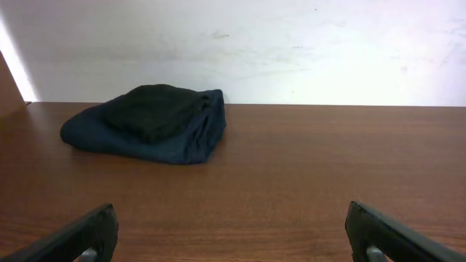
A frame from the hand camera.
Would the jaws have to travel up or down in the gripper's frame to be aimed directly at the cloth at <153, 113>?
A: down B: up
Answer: A: down
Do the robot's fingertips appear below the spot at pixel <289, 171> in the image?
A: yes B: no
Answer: A: yes
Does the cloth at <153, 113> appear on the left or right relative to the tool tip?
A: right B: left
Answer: B: left
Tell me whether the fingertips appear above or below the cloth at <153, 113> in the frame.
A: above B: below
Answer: B: below
